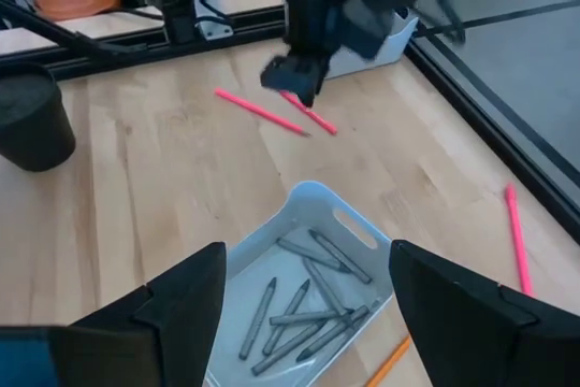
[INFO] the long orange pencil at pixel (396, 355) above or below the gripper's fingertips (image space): below
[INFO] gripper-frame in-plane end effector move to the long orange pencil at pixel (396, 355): right by 11.0 cm; down by 20.8 cm
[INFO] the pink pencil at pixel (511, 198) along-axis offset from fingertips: 31.0 cm
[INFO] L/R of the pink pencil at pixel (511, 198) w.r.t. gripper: right
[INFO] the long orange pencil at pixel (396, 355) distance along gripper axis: 16.3 cm
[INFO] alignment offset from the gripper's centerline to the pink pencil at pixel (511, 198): right by 29.1 cm; down by 10.1 cm
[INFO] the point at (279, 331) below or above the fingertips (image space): below
